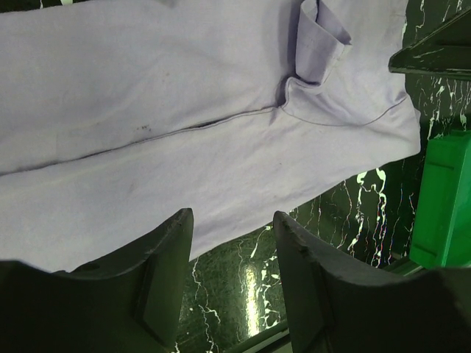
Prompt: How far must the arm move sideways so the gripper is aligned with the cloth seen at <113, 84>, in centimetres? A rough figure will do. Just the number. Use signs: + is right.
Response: -9

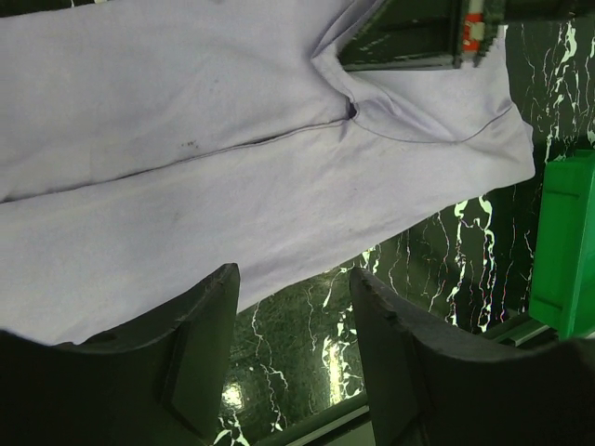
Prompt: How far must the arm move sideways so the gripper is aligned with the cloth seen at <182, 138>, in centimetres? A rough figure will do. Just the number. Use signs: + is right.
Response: -8

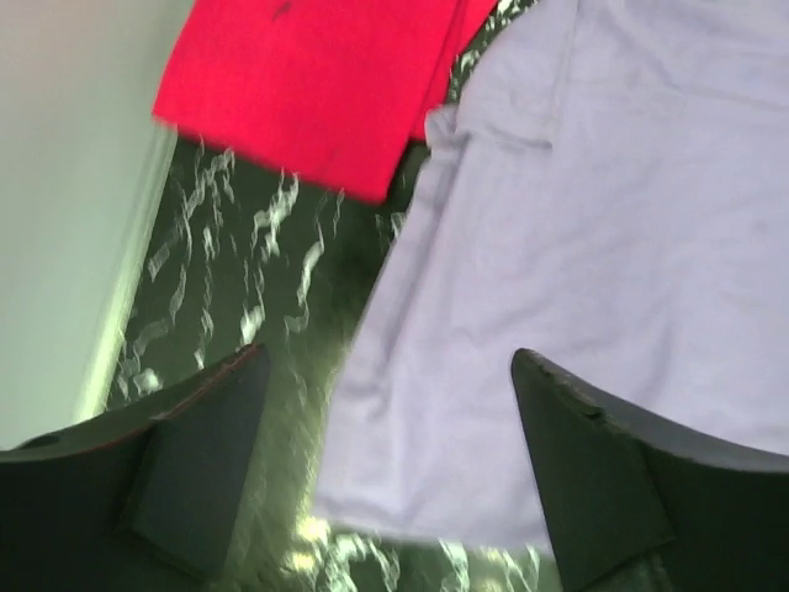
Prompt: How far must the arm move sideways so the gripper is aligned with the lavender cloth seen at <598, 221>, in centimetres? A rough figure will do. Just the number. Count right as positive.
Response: 16

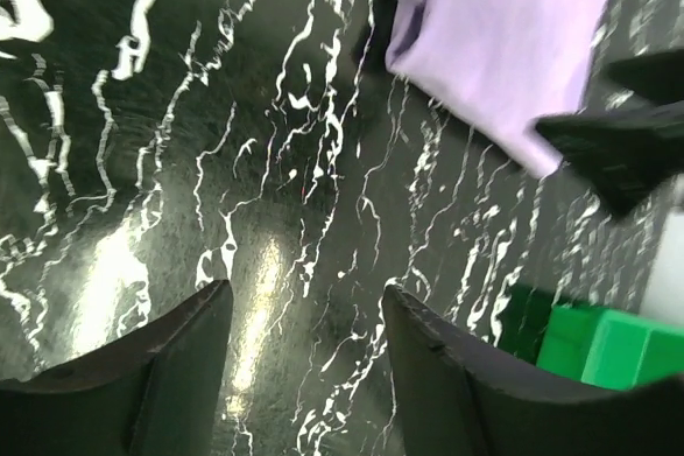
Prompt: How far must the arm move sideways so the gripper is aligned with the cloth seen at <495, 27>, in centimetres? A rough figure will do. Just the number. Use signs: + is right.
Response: 14

